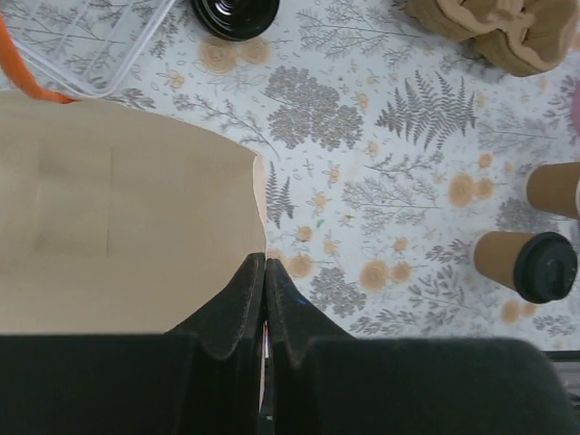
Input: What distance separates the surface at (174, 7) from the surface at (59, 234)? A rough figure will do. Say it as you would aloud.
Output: Ten inches.
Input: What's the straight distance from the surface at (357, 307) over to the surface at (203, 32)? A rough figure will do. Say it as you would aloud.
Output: Fifteen inches.
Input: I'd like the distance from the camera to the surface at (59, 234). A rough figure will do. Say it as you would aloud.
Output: Fourteen inches.
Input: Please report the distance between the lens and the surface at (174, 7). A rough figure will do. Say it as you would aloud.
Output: Sixteen inches.
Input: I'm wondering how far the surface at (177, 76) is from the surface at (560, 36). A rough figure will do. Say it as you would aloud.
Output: Eighteen inches.
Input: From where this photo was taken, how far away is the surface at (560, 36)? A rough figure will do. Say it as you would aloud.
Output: Twenty inches.
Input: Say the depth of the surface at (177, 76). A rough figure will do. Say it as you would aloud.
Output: Sixteen inches.
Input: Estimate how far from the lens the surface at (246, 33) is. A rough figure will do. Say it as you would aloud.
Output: Sixteen inches.
